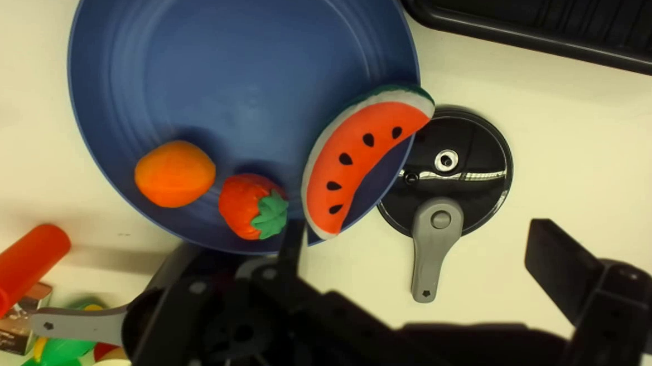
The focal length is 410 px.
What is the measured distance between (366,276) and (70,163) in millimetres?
281

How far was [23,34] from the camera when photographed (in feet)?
1.025

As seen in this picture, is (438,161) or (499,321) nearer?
(438,161)

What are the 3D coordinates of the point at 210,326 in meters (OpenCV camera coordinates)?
(-0.028, 0.035, 0.100)

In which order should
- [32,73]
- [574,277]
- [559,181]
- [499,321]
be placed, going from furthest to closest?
1. [499,321]
2. [559,181]
3. [32,73]
4. [574,277]

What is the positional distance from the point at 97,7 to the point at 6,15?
8.1cm

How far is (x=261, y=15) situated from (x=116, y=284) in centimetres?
28.5

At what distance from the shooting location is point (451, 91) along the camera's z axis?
13.08 inches

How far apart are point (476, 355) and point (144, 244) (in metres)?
0.358

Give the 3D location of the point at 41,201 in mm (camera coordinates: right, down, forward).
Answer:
(-249, 16, 365)

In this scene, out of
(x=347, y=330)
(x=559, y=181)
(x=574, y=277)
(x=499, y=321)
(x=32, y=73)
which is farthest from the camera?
(x=499, y=321)

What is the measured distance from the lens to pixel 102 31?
11.67 inches

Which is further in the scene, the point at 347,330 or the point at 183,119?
the point at 183,119

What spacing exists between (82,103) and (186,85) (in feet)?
0.240

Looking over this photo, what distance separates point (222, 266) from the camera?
340 millimetres

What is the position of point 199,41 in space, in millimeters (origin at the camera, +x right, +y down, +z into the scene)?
(-97, -108, 315)

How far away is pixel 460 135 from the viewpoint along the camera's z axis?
0.337 metres

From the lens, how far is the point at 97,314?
0.320 meters

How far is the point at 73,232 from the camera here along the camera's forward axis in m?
0.377

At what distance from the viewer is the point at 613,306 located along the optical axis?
92 millimetres

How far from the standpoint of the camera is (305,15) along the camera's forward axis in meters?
0.308

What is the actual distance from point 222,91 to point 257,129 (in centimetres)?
4.1

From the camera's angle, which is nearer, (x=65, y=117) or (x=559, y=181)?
(x=65, y=117)
